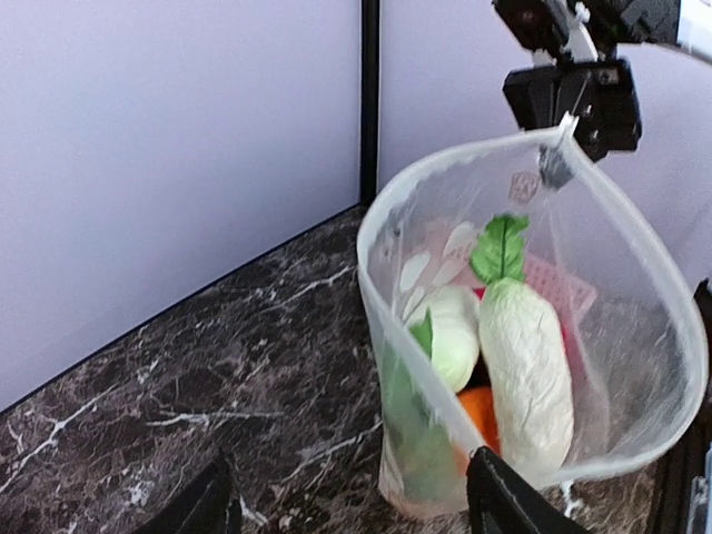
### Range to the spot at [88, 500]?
That's 29.1 cm.

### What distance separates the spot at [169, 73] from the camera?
I'd estimate 46.5 cm.

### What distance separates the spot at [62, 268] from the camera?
42.9 cm, roughly.

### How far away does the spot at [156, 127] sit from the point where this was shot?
I'd estimate 48.1 cm.

